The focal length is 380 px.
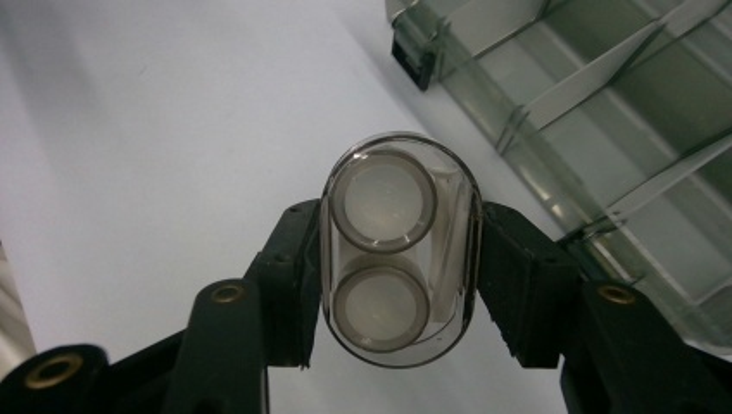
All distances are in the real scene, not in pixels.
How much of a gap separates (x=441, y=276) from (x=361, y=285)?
0.02m

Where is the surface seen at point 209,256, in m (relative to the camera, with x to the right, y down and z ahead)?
(-0.073, 0.023, 0.176)

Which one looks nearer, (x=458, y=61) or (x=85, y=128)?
(x=458, y=61)

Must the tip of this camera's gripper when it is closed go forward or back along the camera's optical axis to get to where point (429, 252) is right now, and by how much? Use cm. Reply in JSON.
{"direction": "back", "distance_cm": 3.0}

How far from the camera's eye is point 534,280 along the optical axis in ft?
0.22

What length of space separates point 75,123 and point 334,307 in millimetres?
205

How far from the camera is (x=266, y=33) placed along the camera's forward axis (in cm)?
20.8

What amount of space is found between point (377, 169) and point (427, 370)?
0.11 m

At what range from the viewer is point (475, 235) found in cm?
8.5

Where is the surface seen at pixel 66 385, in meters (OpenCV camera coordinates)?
(-0.040, 0.024, 0.050)

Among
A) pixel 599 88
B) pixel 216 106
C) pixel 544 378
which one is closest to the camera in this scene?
pixel 544 378

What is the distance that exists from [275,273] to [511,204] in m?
0.13

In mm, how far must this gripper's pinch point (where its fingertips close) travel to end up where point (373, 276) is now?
33

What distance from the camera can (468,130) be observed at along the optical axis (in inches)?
7.06

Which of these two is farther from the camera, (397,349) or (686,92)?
(686,92)

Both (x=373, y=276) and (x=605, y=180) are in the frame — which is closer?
(x=373, y=276)

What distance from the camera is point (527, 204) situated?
16.7 centimetres

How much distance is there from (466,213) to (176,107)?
0.18 metres

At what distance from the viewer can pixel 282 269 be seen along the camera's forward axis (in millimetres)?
67

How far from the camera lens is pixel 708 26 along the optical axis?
7.05 inches

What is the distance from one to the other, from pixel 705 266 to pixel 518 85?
109 mm

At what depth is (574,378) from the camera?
0.211ft

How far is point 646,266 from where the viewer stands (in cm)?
11.9

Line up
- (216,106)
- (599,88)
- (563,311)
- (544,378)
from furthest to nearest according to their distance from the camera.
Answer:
1. (216,106)
2. (599,88)
3. (544,378)
4. (563,311)

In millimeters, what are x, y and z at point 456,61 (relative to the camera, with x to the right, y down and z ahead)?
(37, -59, 152)

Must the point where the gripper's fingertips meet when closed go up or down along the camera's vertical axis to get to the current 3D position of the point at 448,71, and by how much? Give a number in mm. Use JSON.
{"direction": "up", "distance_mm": 66}

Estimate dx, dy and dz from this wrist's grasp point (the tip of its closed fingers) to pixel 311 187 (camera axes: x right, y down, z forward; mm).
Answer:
(-35, -16, 67)
